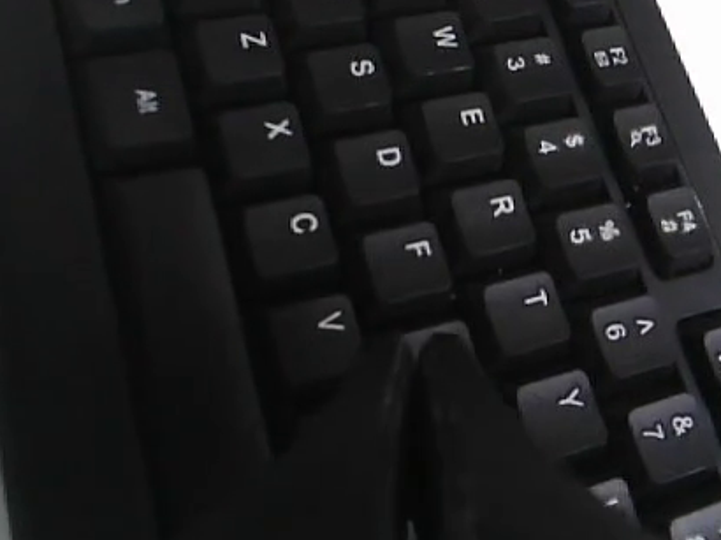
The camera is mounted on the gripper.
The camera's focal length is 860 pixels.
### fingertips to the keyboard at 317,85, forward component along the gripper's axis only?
6.2 cm from the fingertips.

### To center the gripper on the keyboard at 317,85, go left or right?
I'm going with left.

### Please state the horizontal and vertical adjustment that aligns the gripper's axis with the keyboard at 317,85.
Shift 1.7 cm left and 3.7 cm up.

